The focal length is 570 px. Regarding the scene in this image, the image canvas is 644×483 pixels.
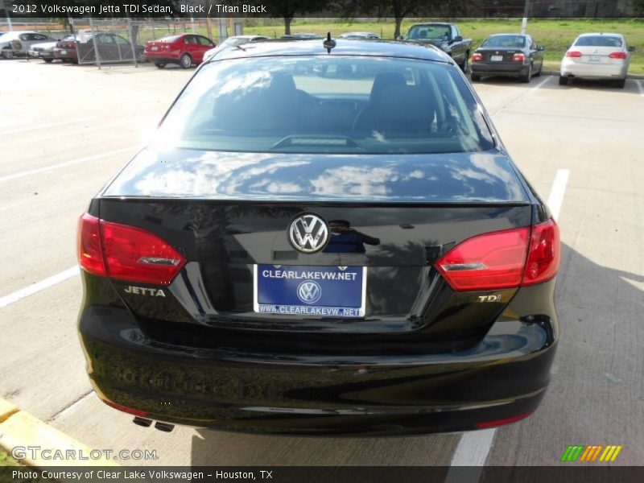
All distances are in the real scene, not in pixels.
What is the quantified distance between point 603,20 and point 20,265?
205 feet

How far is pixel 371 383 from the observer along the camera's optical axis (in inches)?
78.0

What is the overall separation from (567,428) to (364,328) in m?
1.45

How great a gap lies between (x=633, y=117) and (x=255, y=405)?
41.6 feet

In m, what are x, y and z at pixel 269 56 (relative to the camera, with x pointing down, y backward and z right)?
(-1.07, -3.31, -0.30)

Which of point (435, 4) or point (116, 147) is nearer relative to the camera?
point (116, 147)

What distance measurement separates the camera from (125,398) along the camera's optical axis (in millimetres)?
2121

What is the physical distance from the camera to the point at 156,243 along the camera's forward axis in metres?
2.01

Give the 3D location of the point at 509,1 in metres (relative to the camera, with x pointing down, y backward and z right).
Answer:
(-26.93, -64.19, 20.98)

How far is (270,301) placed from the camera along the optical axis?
199 centimetres

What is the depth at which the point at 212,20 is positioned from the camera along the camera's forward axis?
32906 millimetres

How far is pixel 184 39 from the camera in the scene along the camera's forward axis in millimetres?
25062

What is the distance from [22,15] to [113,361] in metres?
58.0

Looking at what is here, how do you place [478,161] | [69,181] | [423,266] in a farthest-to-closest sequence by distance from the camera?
[69,181], [478,161], [423,266]

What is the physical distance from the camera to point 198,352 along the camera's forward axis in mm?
2016

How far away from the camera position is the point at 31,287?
419cm

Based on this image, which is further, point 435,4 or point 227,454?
point 435,4

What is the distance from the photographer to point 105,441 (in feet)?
8.73

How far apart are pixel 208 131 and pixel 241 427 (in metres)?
1.44

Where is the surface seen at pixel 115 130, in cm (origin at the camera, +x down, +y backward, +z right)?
(-205, -1053, -380)

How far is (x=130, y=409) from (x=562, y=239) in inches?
165

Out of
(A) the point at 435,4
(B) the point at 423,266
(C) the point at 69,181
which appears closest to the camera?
(B) the point at 423,266

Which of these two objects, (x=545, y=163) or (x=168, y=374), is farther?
(x=545, y=163)
